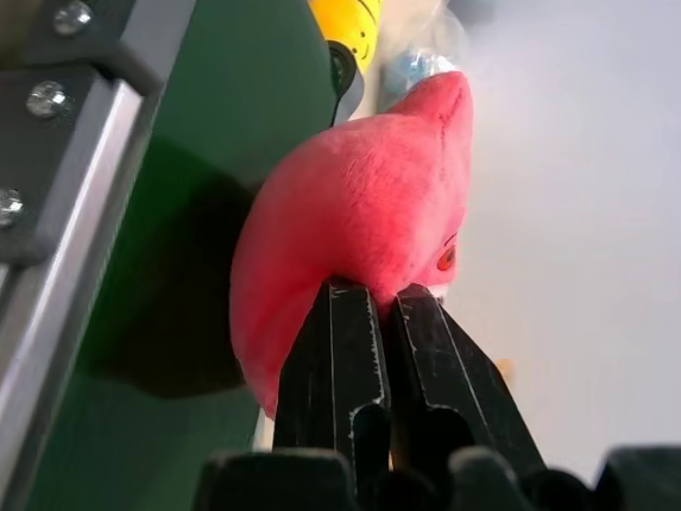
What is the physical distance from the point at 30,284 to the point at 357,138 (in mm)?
67

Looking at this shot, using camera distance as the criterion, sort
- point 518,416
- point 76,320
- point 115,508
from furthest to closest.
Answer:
point 115,508 → point 76,320 → point 518,416

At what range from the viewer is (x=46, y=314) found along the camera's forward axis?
80 mm

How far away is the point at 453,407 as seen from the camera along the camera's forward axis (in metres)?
0.061

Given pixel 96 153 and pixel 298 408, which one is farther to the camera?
pixel 96 153

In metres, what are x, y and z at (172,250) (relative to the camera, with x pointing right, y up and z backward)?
(-0.040, 0.001, -0.113)

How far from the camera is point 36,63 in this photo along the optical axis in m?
0.091

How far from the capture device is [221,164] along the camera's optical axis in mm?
127

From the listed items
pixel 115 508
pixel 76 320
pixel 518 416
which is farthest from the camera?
pixel 115 508

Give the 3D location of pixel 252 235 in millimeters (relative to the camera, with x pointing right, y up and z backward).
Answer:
(-20, 4, -110)

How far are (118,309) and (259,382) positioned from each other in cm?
3.6

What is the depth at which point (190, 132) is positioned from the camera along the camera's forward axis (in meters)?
0.115

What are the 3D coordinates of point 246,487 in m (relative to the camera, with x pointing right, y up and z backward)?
(-0.009, -0.023, -0.046)

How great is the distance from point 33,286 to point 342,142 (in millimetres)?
64

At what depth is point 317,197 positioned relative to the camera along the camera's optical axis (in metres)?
0.095

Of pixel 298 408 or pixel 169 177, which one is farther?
pixel 169 177

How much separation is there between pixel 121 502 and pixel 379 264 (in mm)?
82

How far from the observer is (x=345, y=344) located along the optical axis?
0.225 ft

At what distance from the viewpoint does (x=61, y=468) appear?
89mm

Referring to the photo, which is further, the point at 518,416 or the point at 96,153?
the point at 96,153

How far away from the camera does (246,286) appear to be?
10.9 centimetres

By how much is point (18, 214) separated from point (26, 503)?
5.1 cm

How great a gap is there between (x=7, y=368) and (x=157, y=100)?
2.27 inches
